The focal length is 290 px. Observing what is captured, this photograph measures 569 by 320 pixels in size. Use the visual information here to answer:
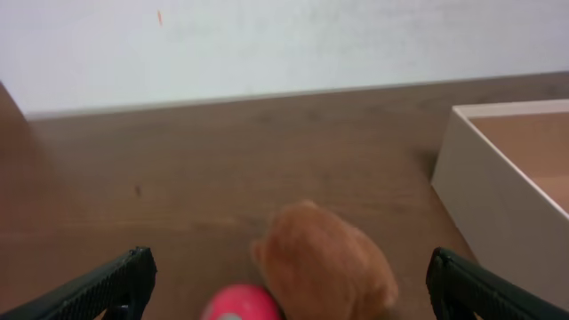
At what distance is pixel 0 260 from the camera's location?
30.2 centimetres

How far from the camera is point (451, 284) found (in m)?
0.080

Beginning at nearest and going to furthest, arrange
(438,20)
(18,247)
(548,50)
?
(18,247) < (438,20) < (548,50)

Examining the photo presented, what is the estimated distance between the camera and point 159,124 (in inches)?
20.88

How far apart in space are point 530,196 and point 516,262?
0.180ft

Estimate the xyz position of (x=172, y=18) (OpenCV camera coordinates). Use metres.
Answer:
(-0.202, -0.252, 0.507)

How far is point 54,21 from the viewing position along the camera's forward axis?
19.88 inches

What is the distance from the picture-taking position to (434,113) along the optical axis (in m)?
0.494

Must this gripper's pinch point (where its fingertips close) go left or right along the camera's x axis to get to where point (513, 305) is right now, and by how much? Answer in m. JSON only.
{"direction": "right", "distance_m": 0.048}

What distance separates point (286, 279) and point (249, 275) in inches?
3.67

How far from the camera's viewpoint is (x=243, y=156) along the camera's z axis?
0.430m

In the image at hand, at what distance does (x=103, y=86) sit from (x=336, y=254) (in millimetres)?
596

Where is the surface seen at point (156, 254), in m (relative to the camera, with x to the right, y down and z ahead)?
(-0.135, 0.097, 0.296)

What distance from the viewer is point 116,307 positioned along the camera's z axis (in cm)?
8.1

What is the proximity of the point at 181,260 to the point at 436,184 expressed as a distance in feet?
0.960

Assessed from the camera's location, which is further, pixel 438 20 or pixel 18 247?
pixel 438 20

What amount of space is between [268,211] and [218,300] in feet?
0.462

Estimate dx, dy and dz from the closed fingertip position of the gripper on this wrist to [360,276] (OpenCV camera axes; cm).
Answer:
(4.8, 4.0, 8.7)

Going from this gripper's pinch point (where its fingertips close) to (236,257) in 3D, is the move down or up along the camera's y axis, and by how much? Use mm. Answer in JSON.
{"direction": "down", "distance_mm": 62}

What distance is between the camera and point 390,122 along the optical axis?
482 mm

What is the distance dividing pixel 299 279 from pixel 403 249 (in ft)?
0.475

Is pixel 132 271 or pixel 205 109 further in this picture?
pixel 205 109

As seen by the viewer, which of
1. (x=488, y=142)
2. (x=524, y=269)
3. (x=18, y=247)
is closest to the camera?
(x=524, y=269)

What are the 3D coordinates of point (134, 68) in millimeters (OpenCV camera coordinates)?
(-296, -178, 557)

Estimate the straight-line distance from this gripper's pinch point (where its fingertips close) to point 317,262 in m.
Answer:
0.095

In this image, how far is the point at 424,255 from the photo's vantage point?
27.5 cm

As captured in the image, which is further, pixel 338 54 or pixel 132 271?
pixel 338 54
